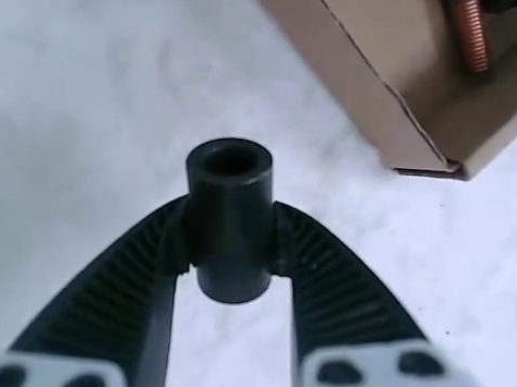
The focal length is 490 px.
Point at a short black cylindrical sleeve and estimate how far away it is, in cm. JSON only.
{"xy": [229, 185], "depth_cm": 11.0}
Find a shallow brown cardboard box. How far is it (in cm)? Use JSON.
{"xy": [329, 51], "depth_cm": 16.7}
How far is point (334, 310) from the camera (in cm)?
9.3
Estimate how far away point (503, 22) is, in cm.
20.5
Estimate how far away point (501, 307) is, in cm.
19.5
